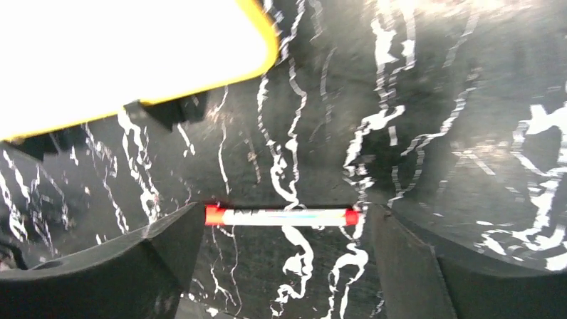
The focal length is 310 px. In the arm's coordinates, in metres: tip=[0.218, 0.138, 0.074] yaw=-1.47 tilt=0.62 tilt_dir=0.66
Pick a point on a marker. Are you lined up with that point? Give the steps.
Marker: pixel (221, 216)
Where the gripper would land if lowered vertically: (321, 170)
Gap right in the image ≈ -0.077 m
Gap up in the image ≈ -0.046 m
Image right, in the arm's axes = (cos(yaw), sin(yaw)) = (cos(-1.47), sin(-1.47)) = (0.101, -0.995)
Image up, in the arm's axes = (-sin(yaw), cos(yaw)) = (0.995, 0.101)
Move = gap right * image right + gap up * image up = -0.077 * (0.101, -0.995) + (-0.046) * (0.995, 0.101) = (-0.054, 0.072) m
New position = tip + move = (0.218, 0.138) + (-0.054, 0.072) = (0.164, 0.210) m
Length of the move = sqrt((-0.054)^2 + 0.072^2) = 0.090 m
Lined up (within 0.02 m)? 0.090 >= 0.02, so no
